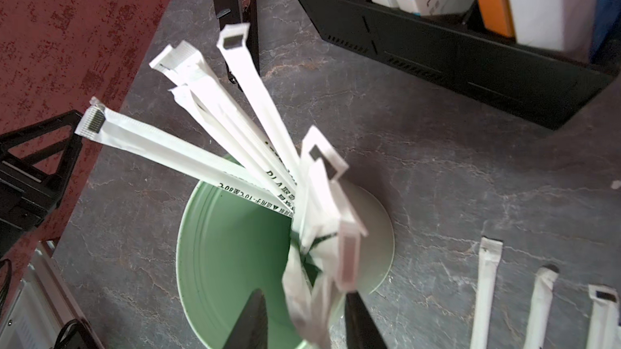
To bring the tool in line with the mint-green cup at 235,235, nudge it left.
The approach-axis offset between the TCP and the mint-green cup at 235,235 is 9.3cm.
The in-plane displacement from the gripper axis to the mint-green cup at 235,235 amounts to 5.5cm to the left and 5.4cm down.
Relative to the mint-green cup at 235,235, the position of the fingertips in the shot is lower.
